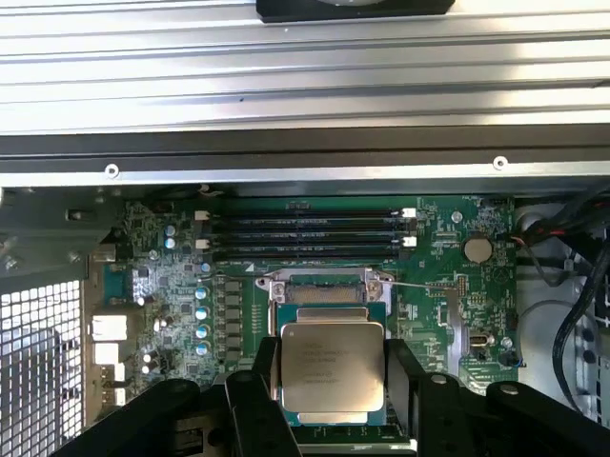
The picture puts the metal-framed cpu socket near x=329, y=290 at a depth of 0.28 m.
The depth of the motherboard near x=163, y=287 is 0.29 m.
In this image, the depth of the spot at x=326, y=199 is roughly 0.28 m.
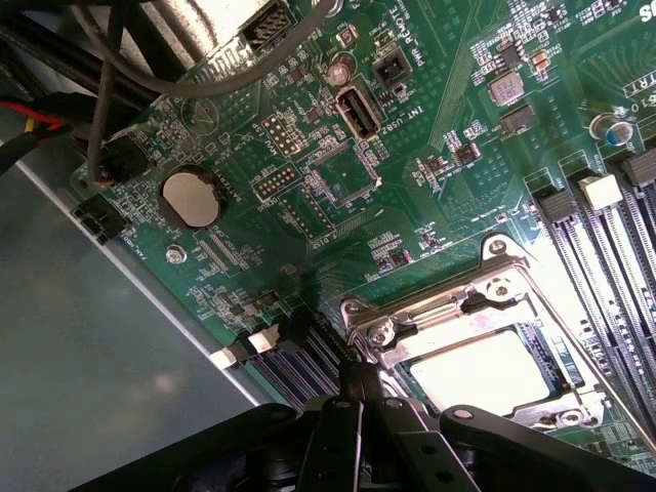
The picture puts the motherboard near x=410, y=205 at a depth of 0.13 m.
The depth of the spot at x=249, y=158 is 0.13 m.
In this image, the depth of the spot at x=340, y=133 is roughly 0.12 m.
